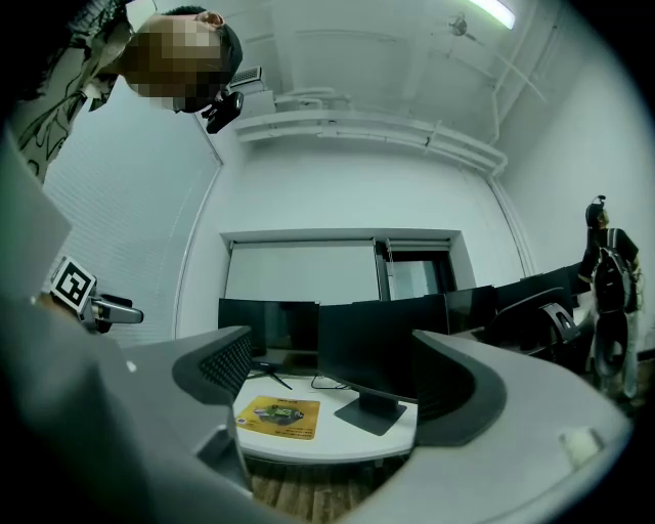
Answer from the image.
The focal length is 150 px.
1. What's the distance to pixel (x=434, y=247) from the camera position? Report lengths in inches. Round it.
52 in.
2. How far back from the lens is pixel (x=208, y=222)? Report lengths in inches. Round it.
40 in.
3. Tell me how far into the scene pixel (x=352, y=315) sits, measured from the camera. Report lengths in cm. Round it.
56 cm.
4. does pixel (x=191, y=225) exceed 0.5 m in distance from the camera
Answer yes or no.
Yes.
